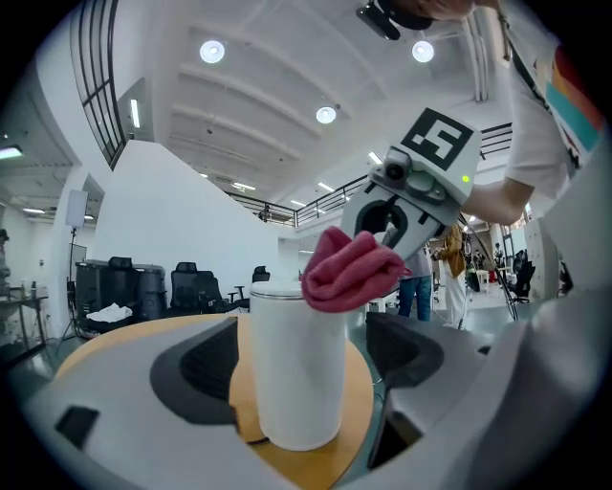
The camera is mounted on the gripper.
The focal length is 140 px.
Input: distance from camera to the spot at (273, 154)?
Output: about 618.7 centimetres
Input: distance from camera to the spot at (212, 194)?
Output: about 286.3 centimetres
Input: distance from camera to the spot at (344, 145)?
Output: about 508.7 centimetres
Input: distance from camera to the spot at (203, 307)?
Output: about 197.9 centimetres
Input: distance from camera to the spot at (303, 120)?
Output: about 451.8 centimetres
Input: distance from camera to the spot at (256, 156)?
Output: about 614.4 centimetres
